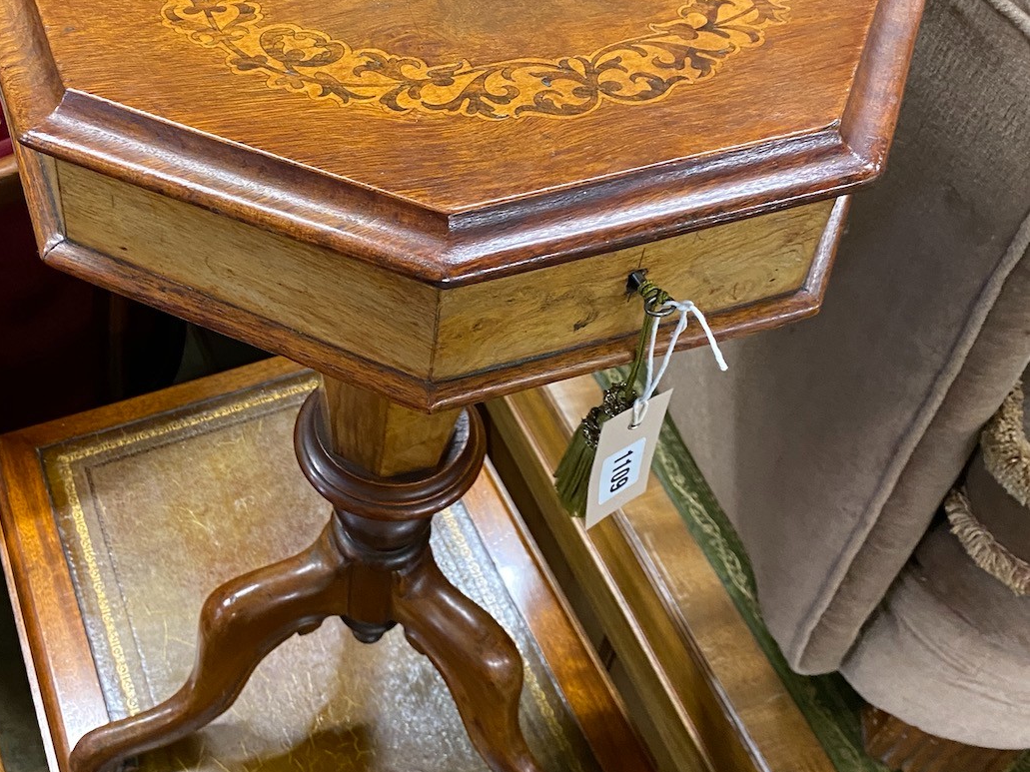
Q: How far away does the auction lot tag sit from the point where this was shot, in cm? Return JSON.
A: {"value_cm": 74.4}
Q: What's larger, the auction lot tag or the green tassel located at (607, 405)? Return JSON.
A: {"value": "green tassel"}
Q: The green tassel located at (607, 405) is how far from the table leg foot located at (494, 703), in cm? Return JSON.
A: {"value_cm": 28.6}
